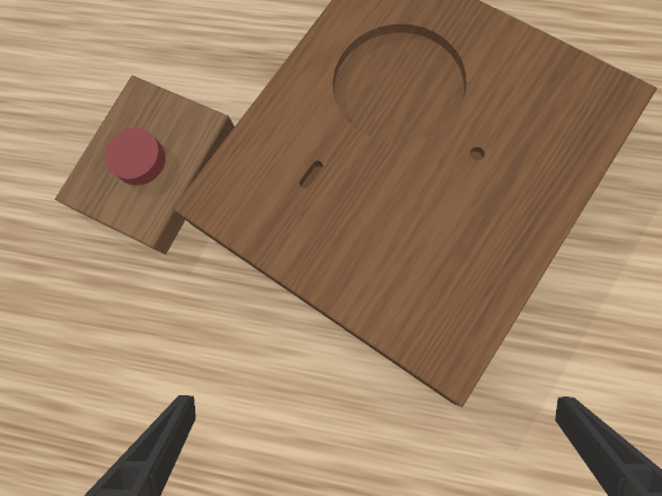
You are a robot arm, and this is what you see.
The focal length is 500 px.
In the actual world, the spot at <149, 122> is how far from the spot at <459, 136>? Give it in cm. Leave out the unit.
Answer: 12.8
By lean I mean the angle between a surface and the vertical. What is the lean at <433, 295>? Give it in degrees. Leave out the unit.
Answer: 90
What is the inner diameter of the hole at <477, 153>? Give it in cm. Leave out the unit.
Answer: 0.5
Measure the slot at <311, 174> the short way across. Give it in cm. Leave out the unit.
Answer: 0.4
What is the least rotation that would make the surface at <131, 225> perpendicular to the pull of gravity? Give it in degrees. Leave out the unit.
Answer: 0
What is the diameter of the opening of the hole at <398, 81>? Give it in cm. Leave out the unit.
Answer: 5.2
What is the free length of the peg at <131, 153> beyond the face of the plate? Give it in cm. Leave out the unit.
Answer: 0.7
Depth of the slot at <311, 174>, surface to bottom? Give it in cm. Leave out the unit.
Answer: 0.5
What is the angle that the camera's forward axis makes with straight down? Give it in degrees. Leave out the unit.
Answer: 15
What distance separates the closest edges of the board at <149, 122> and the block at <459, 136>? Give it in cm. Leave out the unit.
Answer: 0.4
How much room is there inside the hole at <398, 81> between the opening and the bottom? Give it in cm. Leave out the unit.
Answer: 0.5
